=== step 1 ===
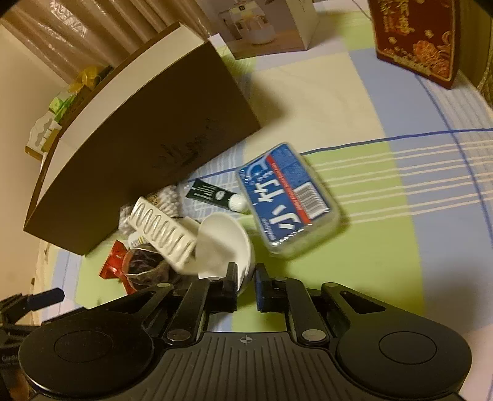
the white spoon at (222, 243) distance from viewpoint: 14.5 cm.
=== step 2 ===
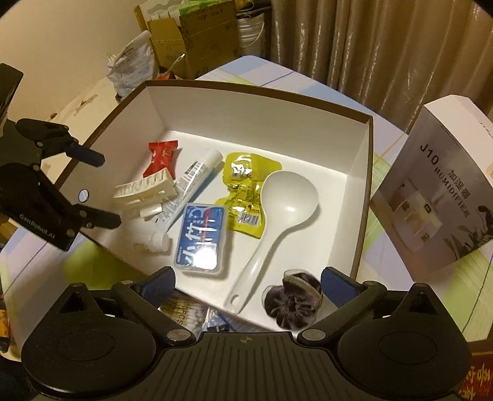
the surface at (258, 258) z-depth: 27.2 cm.
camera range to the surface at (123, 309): 7.3 cm.
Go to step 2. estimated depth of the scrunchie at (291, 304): 21.5 cm.
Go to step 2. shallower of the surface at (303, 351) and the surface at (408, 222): The surface at (303, 351).
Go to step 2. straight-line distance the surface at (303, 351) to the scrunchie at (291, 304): 17.7 cm.
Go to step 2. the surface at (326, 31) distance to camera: 93.3 cm.
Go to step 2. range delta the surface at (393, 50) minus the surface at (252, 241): 50.4 cm.
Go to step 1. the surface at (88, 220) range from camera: 25.4 cm.
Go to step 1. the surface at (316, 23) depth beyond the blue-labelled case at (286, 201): 13.3 cm.
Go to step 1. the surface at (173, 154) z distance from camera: 23.3 cm.
